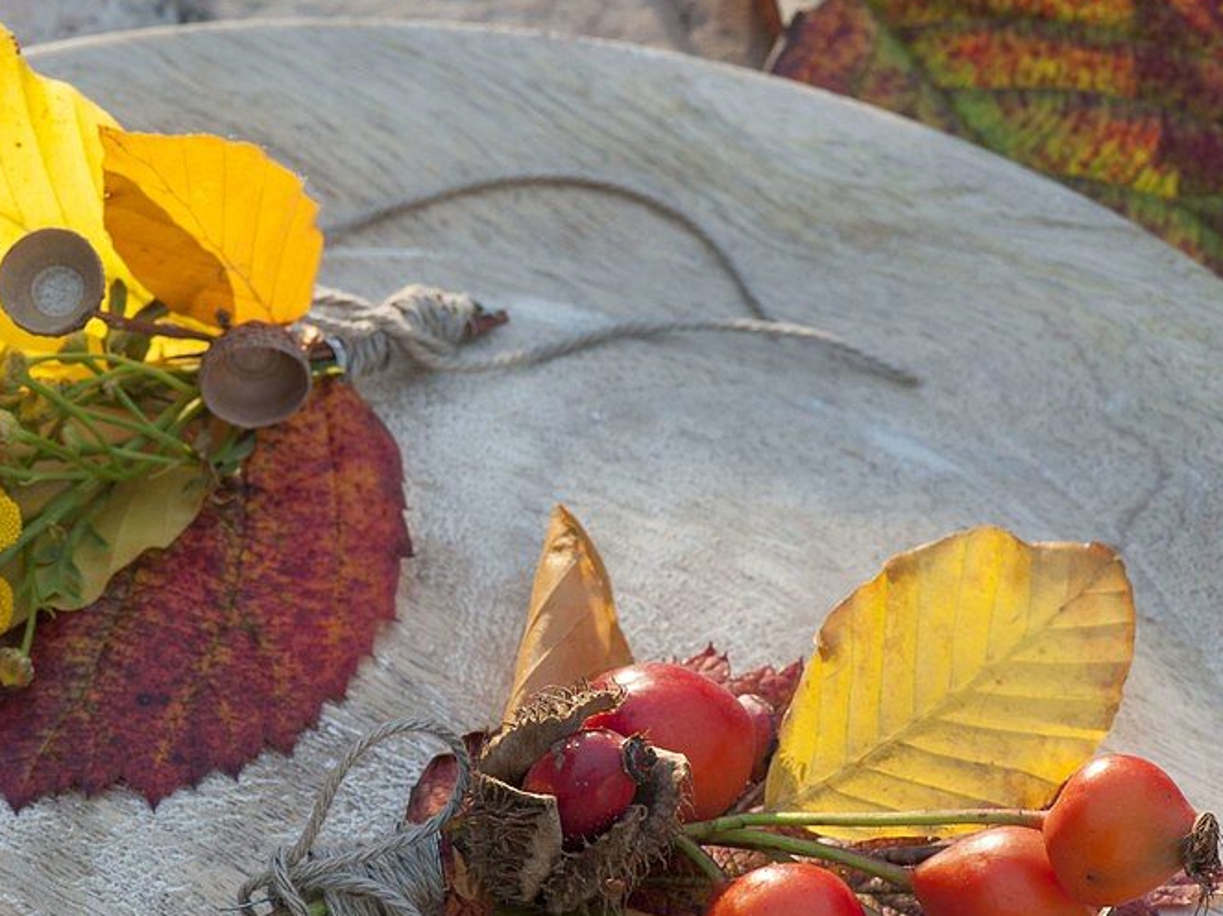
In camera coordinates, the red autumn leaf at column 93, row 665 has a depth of 305 millimetres.
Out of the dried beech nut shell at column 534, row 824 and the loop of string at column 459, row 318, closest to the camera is the dried beech nut shell.
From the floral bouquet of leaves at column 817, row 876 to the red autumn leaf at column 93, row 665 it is 85 millimetres.
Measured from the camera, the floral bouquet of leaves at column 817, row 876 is 260 millimetres away.
